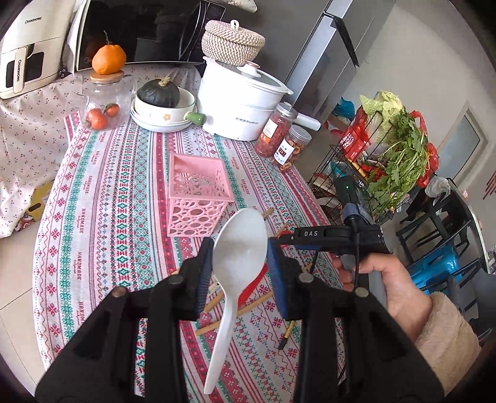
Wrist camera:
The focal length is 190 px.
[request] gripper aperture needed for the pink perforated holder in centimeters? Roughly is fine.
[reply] 8 cm
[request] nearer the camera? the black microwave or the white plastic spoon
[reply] the white plastic spoon
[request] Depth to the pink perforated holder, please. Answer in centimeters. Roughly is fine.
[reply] 22 cm
